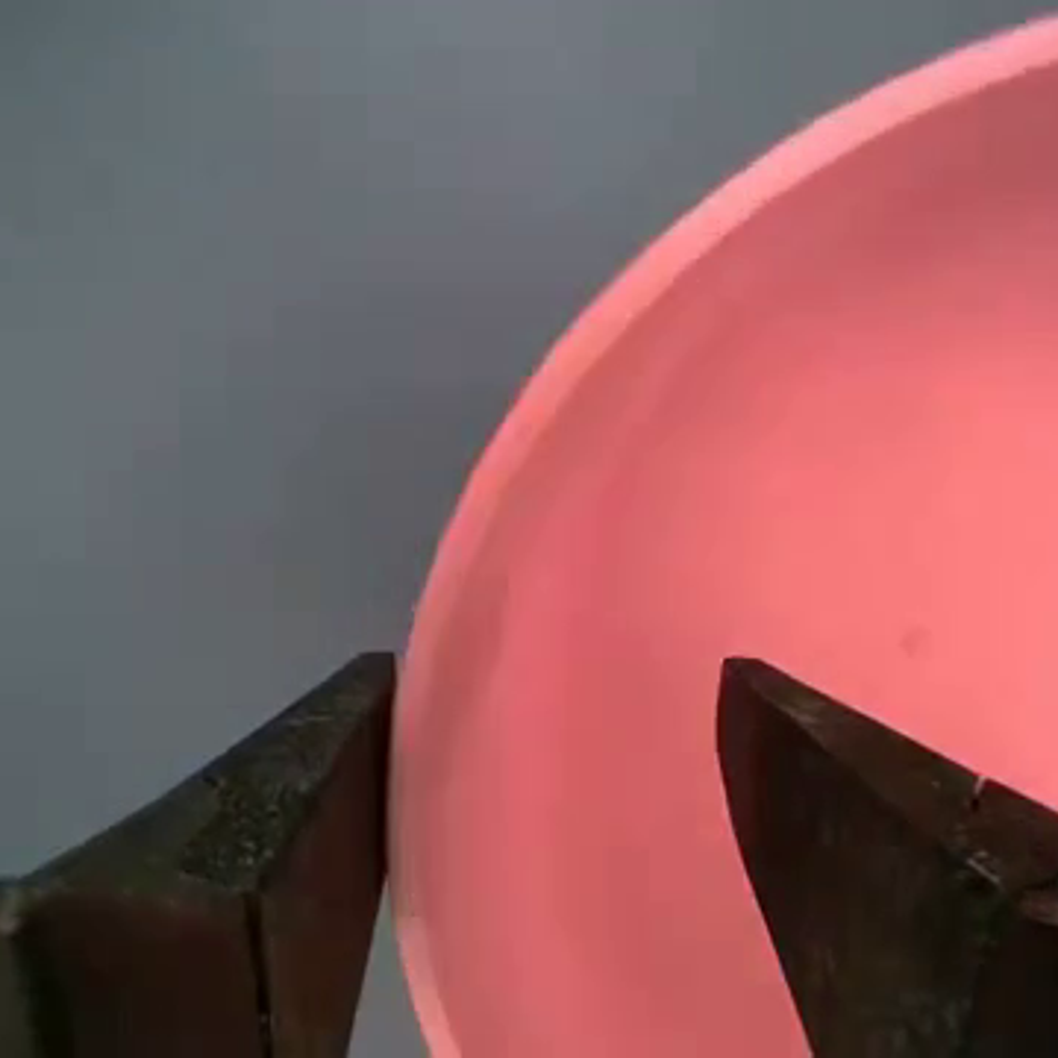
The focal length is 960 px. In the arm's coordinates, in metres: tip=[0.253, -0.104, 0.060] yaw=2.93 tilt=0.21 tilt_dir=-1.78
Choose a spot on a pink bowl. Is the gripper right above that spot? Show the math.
Pink bowl: pixel (947, 445)
Going straight down, the gripper lands at: (545, 666)
Offset right in the picture ≈ 0.054 m
Offset up in the picture ≈ 0.028 m
Picture right, in the arm's axes = (cos(yaw), sin(yaw)) = (cos(2.93), sin(2.93)) = (-0.978, 0.210)
Picture up, in the arm's axes = (-sin(yaw), cos(yaw)) = (-0.210, -0.978)
Move = offset right * picture right + offset up * picture up = 0.054 * (-0.978, 0.210) + 0.028 * (-0.210, -0.978) = (-0.059, -0.016) m
Goal = tip + move = (0.253, -0.104) + (-0.059, -0.016) = (0.194, -0.120) m
Length of the move = sqrt((-0.059)^2 + (-0.016)^2) = 0.061 m
Lined up (within 0.02 m)? 0.061 >= 0.02, so no
